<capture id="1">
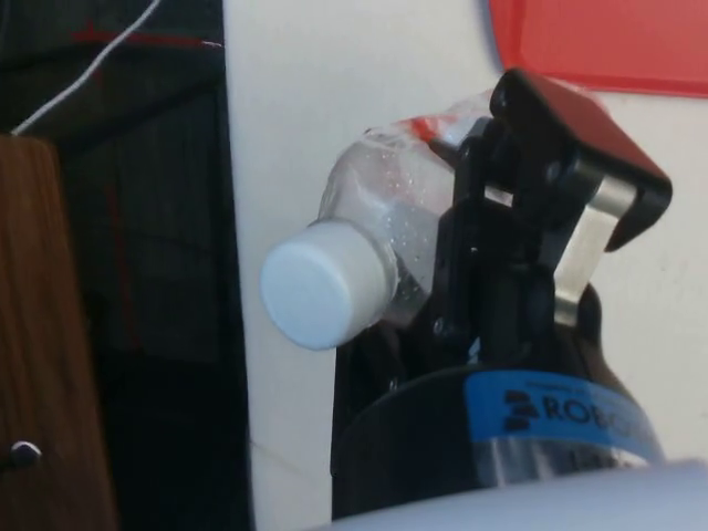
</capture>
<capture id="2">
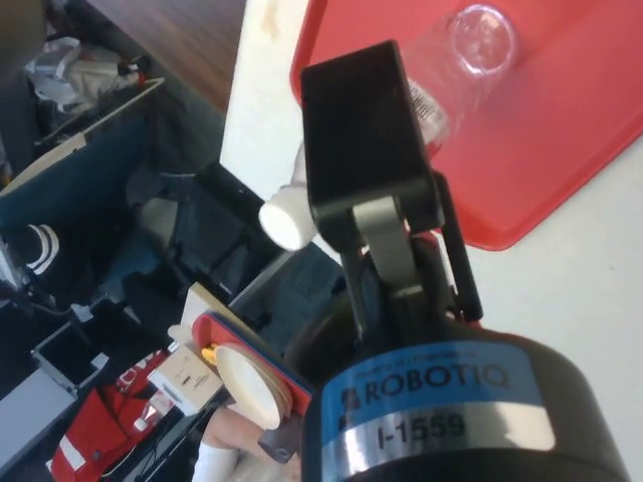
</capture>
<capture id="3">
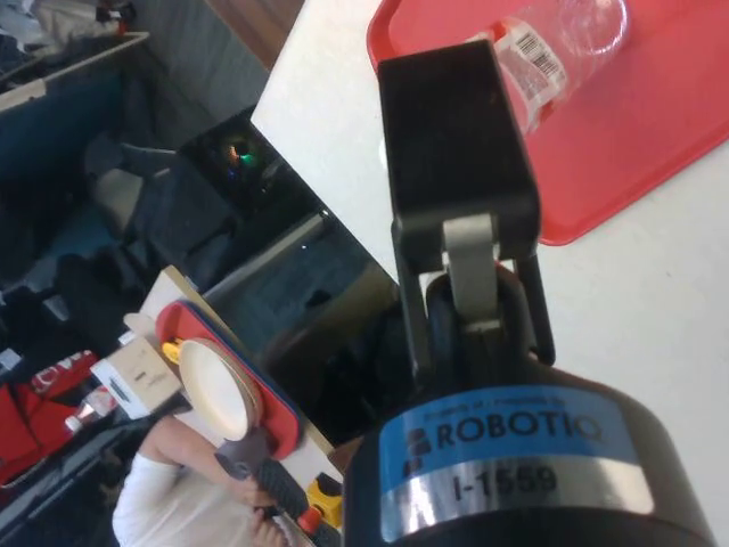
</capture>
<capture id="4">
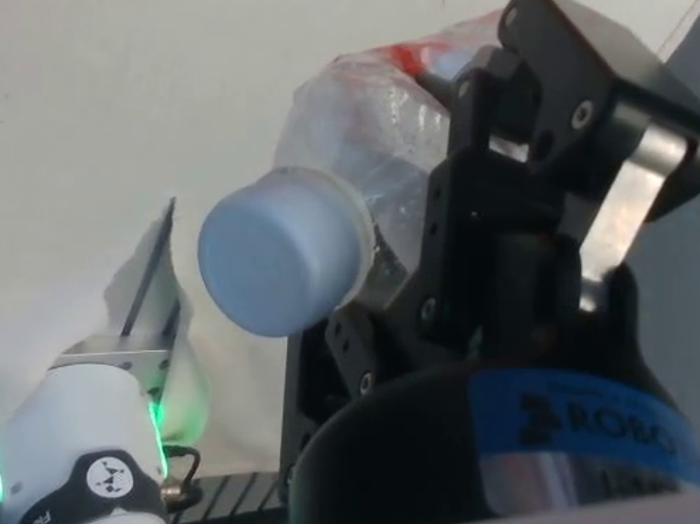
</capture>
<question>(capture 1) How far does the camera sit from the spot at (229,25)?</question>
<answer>0.56 m</answer>
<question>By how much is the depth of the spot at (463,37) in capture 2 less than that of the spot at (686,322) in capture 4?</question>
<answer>0.89 m</answer>
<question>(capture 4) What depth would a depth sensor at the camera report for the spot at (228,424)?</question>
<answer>0.94 m</answer>
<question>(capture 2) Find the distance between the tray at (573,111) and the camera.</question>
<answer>0.44 m</answer>
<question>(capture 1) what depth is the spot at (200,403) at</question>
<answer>1.54 m</answer>
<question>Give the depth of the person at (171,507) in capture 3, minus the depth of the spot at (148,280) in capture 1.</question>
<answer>0.30 m</answer>
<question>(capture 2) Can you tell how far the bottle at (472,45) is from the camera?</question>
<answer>0.44 m</answer>
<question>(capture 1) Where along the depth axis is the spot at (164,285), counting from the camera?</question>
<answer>1.57 m</answer>
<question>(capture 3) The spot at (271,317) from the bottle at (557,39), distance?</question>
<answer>2.46 m</answer>
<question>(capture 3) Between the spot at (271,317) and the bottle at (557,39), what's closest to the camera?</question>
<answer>The bottle at (557,39)</answer>
